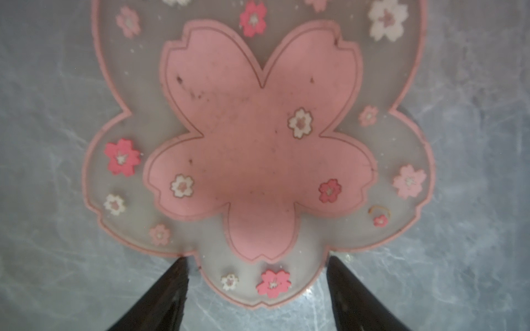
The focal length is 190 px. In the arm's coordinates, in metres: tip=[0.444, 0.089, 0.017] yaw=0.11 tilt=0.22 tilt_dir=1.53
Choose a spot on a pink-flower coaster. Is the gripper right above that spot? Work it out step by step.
Pink-flower coaster: at (258, 137)
Spot straight below the gripper: (256, 265)
Gap right in the image ≈ 0.001 m
Gap up in the image ≈ 0.063 m
Image right, in the arm's axes = (cos(yaw), sin(yaw)) = (cos(0.11), sin(0.11)) = (0.994, 0.110)
Image up, in the arm's axes = (-sin(yaw), cos(yaw)) = (-0.110, 0.994)
Move = gap right × image right + gap up × image up = 0.001 × (0.994, 0.110) + 0.063 × (-0.110, 0.994) = (-0.006, 0.063) m
Target = tip + move = (0.444, 0.089) + (-0.006, 0.063) = (0.438, 0.152) m
Length of the move = √((-0.006)² + 0.063²) = 0.063 m
Lined up (within 0.02 m)? 0.063 ≥ 0.02, so no
